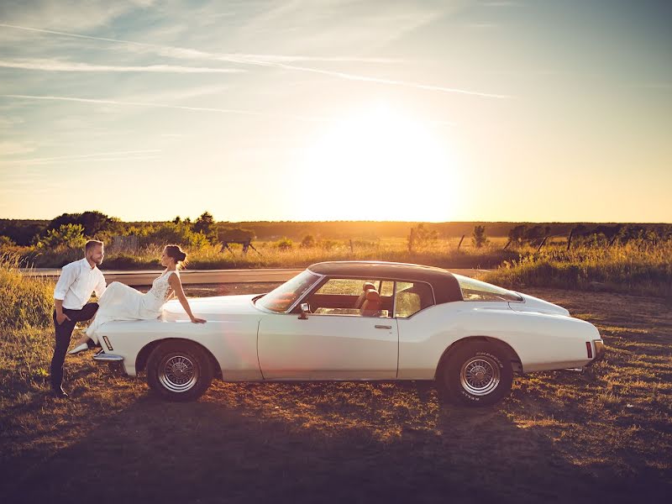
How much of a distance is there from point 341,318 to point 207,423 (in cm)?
172

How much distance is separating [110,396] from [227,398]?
1.31 meters

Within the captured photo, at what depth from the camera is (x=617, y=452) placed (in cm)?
530

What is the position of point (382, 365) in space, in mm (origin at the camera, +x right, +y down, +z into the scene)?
(486, 1190, 6362)

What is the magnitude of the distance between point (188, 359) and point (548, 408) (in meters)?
3.90

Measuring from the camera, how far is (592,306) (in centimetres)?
1488

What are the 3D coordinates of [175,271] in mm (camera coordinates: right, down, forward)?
(-1824, 226, 6892)

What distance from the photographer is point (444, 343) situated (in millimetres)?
6418

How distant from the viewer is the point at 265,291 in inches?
688

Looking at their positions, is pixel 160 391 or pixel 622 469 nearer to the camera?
pixel 622 469

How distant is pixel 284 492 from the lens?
432 cm

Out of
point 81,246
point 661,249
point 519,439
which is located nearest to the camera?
point 519,439

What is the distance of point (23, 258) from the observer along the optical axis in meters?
29.2

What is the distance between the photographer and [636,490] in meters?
4.50

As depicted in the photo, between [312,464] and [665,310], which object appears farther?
[665,310]

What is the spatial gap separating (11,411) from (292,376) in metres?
2.95

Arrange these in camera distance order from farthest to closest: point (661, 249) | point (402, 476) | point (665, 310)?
point (661, 249) → point (665, 310) → point (402, 476)

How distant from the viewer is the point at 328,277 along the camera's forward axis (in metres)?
6.51

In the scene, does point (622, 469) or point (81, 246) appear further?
point (81, 246)

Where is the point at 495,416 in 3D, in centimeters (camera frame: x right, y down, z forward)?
(163, 168, 626)

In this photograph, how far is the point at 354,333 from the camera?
6345 millimetres

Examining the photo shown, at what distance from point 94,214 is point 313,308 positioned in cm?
4803

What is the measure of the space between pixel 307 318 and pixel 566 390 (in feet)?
11.0
